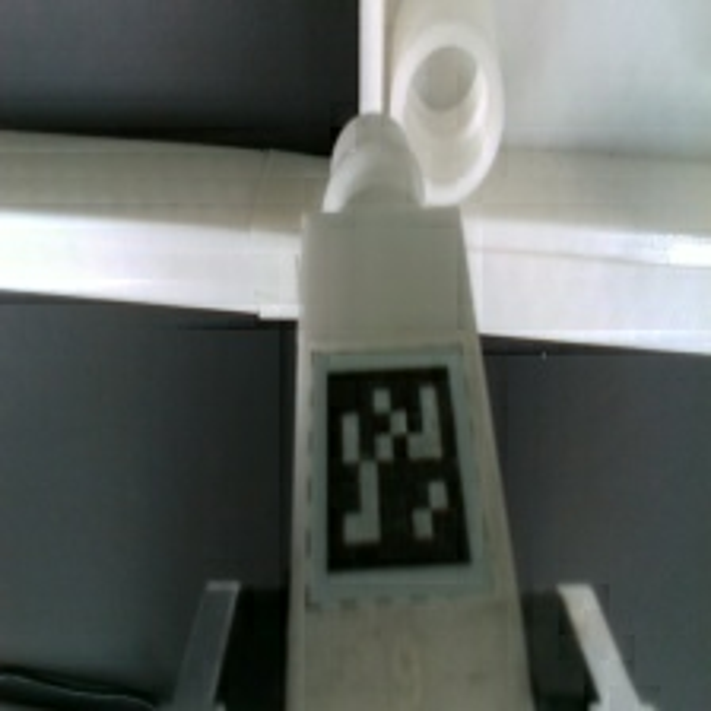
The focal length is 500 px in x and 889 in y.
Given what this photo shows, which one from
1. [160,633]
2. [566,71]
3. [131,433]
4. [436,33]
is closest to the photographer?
[436,33]

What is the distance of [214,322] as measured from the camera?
22.4cm

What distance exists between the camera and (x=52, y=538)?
0.983 ft

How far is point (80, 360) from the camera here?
0.240 meters

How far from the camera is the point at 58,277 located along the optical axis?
178 mm

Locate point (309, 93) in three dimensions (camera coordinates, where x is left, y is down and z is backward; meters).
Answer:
(0.018, -0.051, -0.179)

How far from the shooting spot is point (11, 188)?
17.6cm

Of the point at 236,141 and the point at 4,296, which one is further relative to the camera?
the point at 4,296

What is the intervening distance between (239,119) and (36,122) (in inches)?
3.15

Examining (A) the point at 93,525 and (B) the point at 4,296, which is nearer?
(B) the point at 4,296

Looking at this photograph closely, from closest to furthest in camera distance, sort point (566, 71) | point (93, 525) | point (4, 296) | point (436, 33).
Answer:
1. point (436, 33)
2. point (566, 71)
3. point (4, 296)
4. point (93, 525)

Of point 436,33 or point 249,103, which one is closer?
point 436,33

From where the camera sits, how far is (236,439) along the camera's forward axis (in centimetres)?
25.3

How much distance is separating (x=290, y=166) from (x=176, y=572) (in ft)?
0.611

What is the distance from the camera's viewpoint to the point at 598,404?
0.225m

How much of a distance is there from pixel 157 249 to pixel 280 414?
8.6 centimetres

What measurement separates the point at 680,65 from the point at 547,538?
0.148 m

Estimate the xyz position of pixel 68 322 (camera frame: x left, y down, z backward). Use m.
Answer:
(0.134, -0.007, -0.231)

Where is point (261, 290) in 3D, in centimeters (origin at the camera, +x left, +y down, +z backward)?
(3.5, -1.2, -17.5)

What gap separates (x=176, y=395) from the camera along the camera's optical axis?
0.244 meters

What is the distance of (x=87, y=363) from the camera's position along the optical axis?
0.241 m

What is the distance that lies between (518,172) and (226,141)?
10.6 cm

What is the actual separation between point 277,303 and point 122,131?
0.073 m
